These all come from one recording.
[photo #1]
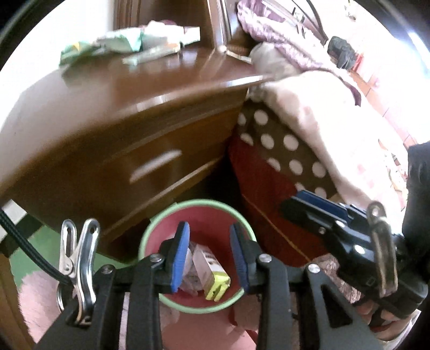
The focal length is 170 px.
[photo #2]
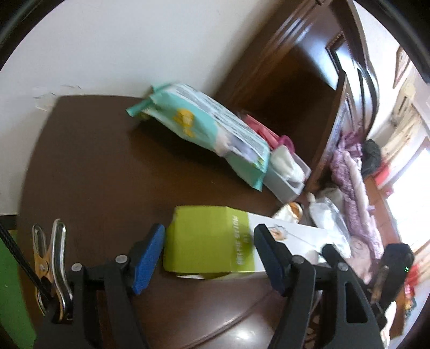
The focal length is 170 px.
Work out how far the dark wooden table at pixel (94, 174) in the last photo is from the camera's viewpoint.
It's roughly 0.127 m from the lens.

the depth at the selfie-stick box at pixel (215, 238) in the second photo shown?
The selfie-stick box at pixel (215, 238) in the second photo shown sits about 0.106 m away.

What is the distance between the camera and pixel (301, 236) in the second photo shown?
Approximately 0.147 m.

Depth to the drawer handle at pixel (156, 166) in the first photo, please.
I'd say 0.244 m.

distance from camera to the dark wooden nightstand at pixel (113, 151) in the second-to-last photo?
0.157 m or so.

